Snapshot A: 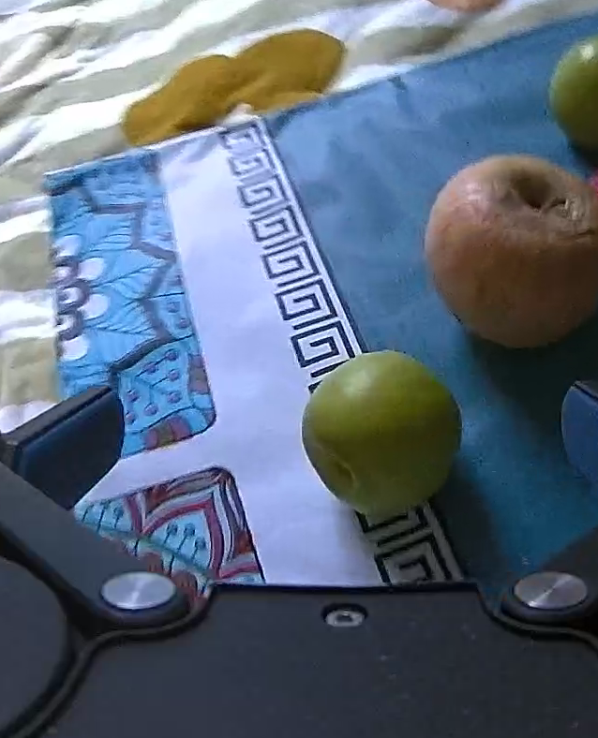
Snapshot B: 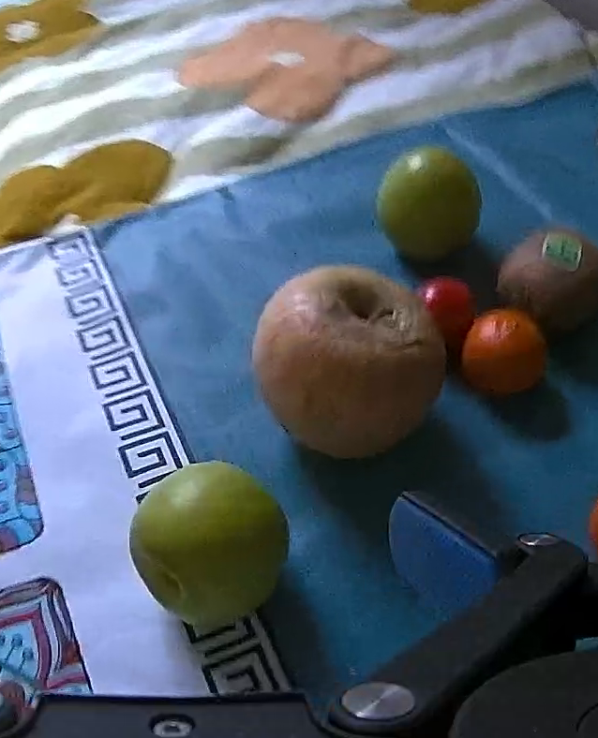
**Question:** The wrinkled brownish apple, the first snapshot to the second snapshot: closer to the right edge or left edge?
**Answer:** left edge

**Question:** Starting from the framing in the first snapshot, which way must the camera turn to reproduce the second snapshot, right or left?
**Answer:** right

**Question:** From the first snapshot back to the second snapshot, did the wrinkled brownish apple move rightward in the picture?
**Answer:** no

